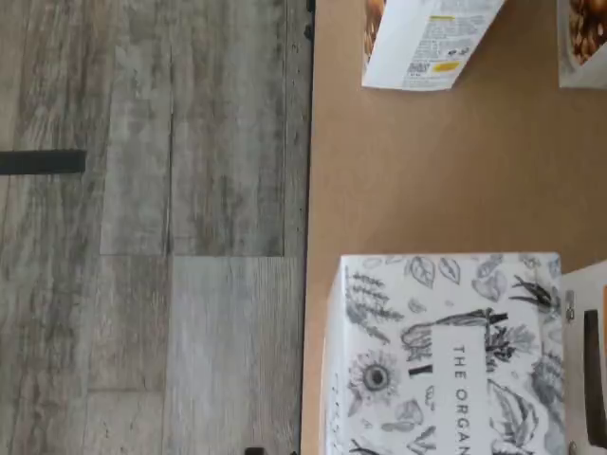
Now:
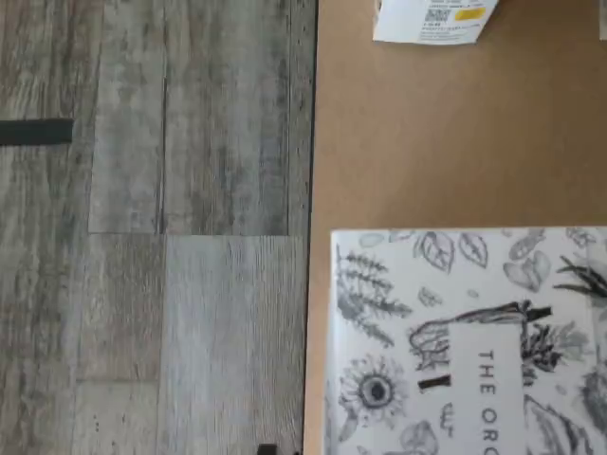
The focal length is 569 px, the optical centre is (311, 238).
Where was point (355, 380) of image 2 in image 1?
[360, 370]
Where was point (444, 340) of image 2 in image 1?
[427, 338]
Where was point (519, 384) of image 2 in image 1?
[483, 370]
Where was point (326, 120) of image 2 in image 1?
[321, 155]
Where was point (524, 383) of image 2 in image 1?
[487, 370]
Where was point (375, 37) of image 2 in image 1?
[363, 84]
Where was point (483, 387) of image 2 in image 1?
[456, 373]
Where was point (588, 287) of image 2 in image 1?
[535, 298]
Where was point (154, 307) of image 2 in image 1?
[160, 323]
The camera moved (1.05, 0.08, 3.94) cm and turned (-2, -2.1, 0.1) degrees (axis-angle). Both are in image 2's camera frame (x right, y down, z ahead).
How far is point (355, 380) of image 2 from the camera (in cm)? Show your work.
Same point in image 1: (360, 370)
Lens distortion: small
With the camera's turn undone = (360, 370) rotated by (2, 2.1, -0.1) degrees = (381, 350)
Parallax in y = 350 - 380 = -30 px
Pixels from centre = 350 - 238 = 112 px
Depth = (focal length · move down - pixels from centre · move ahead) / parallax = (569 · 0.08 - 112 · 3.94) / (-30) = (45.52 - 441.28) / (-30) = -395.76 / (-30) = 13.2 cm
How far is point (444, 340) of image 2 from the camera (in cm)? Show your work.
Same point in image 1: (427, 338)
Lens distortion: small
With the camera's turn undone = (427, 338) rotated by (2, 2.1, -0.1) degrees = (448, 318)
Parallax in y = 318 - 340 = -22 px
Pixels from centre = 318 - 238 = 80 px
Depth = (focal length · move down - pixels from centre · move ahead) / parallax = (569 · 0.08 - 80 · 3.94) / (-22) = (45.52 - 315.2) / (-22) = -269.68 / (-22) = 12.3 cm
